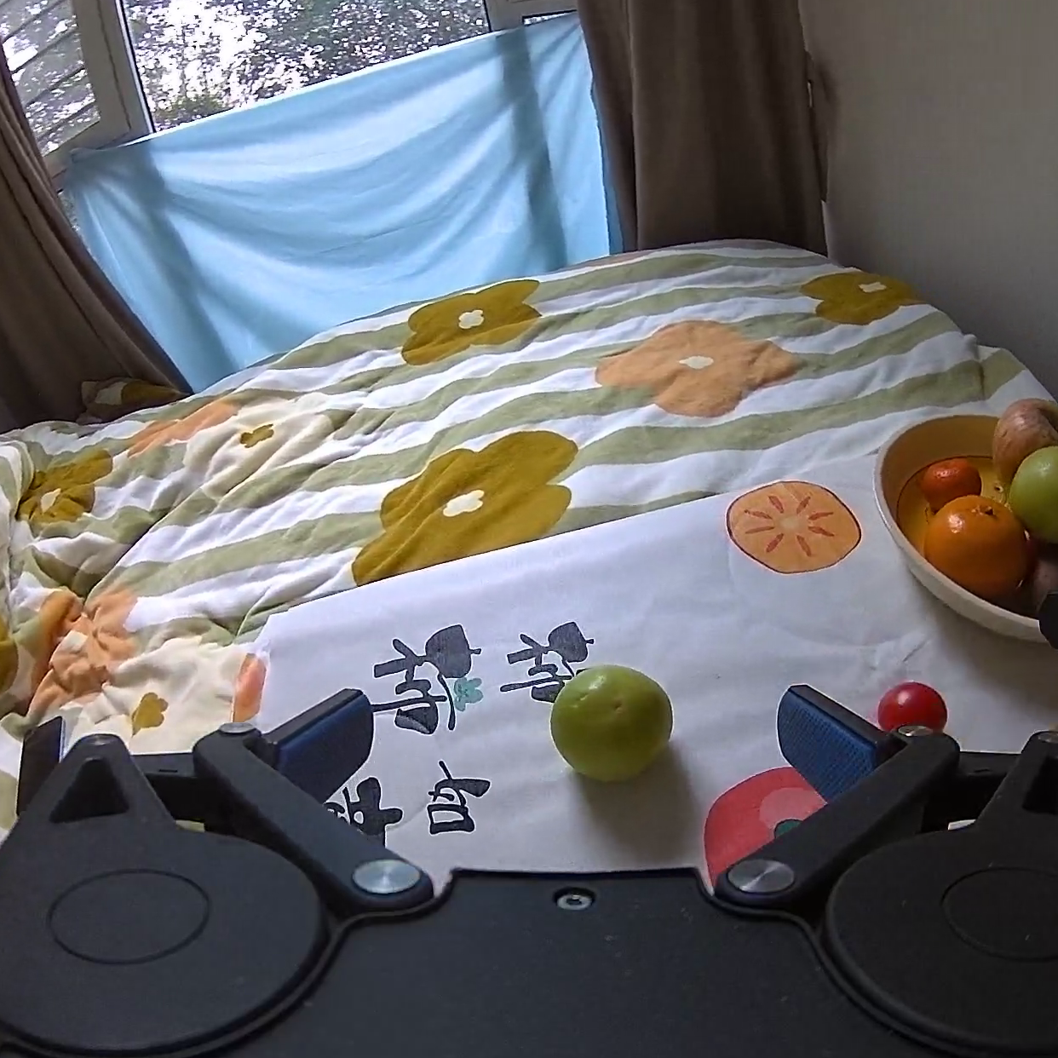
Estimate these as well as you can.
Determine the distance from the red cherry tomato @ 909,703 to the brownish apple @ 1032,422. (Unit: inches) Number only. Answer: 8.0
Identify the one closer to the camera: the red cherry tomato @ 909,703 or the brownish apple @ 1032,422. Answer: red cherry tomato
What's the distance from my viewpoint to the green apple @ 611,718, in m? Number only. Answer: 0.250
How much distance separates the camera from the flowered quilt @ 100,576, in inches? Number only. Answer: 30.5
